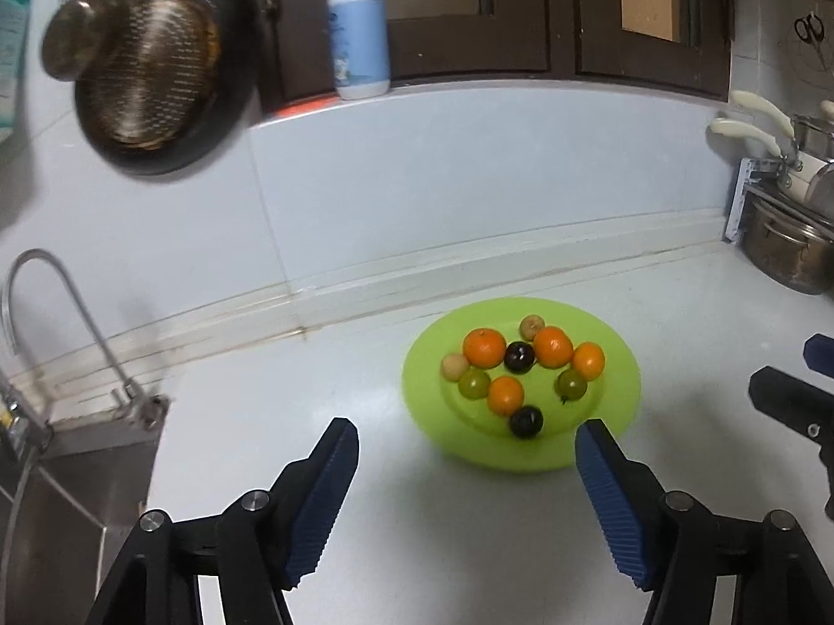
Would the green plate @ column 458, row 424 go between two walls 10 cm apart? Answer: no
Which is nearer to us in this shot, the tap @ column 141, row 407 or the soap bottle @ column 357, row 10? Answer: soap bottle
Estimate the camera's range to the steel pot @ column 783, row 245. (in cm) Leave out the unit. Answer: 44.1
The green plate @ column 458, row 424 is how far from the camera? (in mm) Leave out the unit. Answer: 310
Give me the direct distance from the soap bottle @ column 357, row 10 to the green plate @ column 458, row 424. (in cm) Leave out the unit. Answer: 40.0
